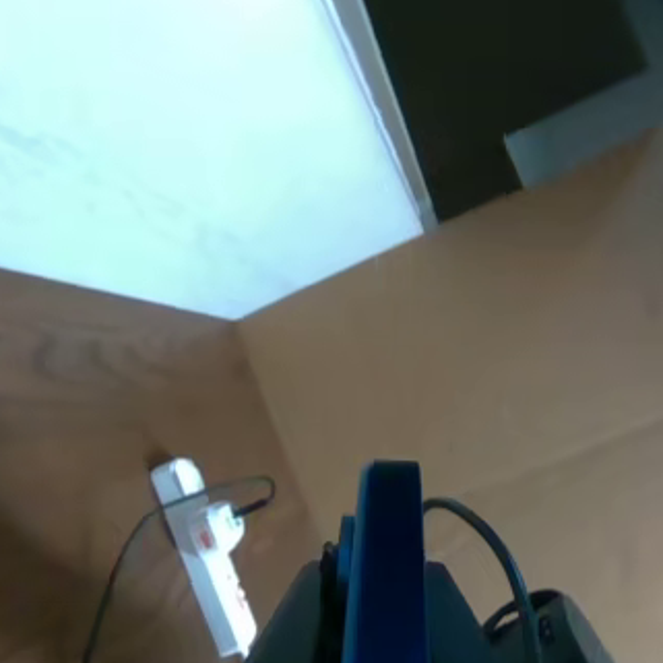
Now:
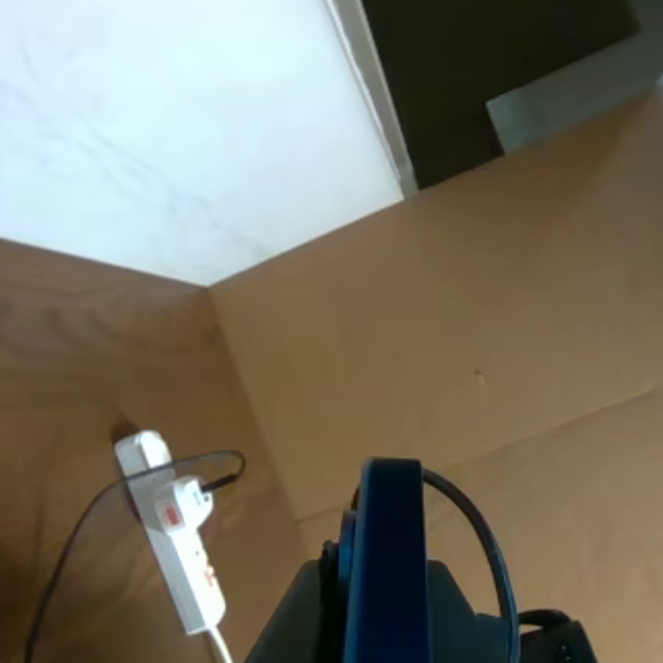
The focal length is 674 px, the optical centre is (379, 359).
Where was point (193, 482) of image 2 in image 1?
[225, 507]
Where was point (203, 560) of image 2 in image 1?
[234, 584]
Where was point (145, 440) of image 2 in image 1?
[180, 468]
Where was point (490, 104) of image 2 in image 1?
[508, 139]
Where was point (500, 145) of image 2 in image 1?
[518, 179]
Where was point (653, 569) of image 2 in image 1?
out of view
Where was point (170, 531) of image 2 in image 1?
[204, 555]
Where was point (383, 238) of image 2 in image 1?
[404, 270]
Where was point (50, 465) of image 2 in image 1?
[93, 491]
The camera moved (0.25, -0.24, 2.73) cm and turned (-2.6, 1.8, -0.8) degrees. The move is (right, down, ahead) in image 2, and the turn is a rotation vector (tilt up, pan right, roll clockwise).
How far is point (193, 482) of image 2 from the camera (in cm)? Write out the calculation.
Same point in image 1: (225, 507)
Lens distortion: small
With the camera's turn undone = (225, 507) rotated by (2.6, -1.8, 0.8) degrees = (202, 474)
Parallax in x = 202 - 193 = 9 px, too small to triangulate
Depth by eye ~ 66.2 cm
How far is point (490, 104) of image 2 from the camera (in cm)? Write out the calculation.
Same point in image 1: (508, 139)
Lens distortion: small
With the camera's turn undone = (508, 139) rotated by (2.6, -1.8, 0.8) degrees = (491, 108)
Parallax in y = 108 - 104 = 4 px, too small to triangulate
Depth by eye ~ 105.3 cm
